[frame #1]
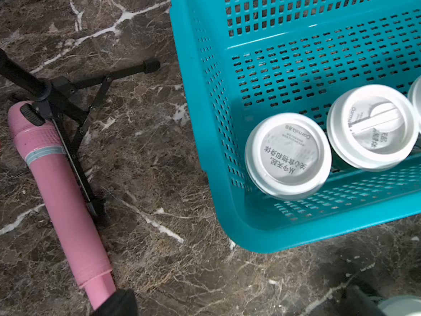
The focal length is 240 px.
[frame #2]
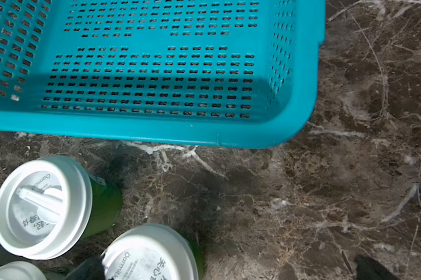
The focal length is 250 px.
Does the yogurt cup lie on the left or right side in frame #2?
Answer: left
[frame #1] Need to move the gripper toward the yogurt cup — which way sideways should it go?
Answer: right
